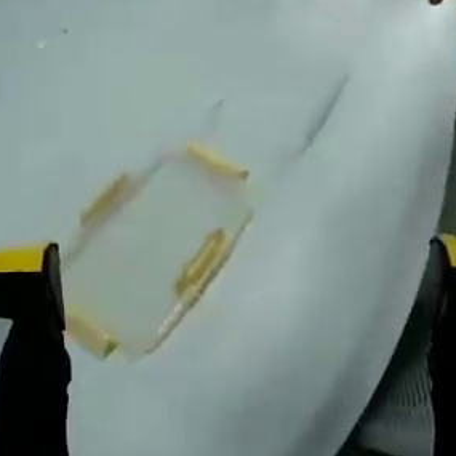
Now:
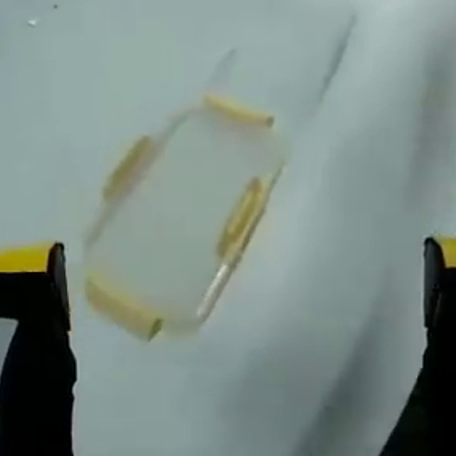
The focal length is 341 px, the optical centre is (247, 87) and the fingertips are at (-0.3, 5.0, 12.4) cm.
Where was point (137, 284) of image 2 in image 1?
[101, 307]
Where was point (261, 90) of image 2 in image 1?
[242, 142]
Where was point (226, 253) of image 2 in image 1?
[184, 293]
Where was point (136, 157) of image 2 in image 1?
[116, 192]
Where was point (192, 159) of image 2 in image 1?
[167, 201]
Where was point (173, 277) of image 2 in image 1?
[134, 307]
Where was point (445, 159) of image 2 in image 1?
[412, 226]
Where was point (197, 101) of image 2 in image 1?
[180, 147]
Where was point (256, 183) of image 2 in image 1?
[220, 233]
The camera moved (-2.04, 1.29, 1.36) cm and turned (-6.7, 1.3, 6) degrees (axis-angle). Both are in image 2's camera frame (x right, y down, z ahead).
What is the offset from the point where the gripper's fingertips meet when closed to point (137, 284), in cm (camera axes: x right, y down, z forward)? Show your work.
Same point in image 1: (101, 307)
Lens distortion: too large to triangulate
Estimated depth ≈ 20.0 cm
Right of the camera ≈ -7.6 cm
Down from the camera ≈ 13.7 cm
From the fingertips = (right, down, depth) - fingertips = (-7.6, 13.7, 20.0) - (-0.3, 5.0, 12.4) = (-7.3, 8.7, 7.6) cm
Is that point where the fingertips would close? no
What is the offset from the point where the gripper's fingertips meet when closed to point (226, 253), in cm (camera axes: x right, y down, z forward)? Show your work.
Same point in image 1: (184, 293)
Lens distortion: too large to triangulate
Estimated depth ≈ 20.3 cm
Right of the camera ≈ -1.3 cm
Down from the camera ≈ 10.8 cm
From the fingertips = (right, down, depth) - fingertips = (-1.3, 10.8, 20.3) - (-0.3, 5.0, 12.4) = (-1.0, 5.8, 7.9) cm
Is that point where the fingertips would close? no
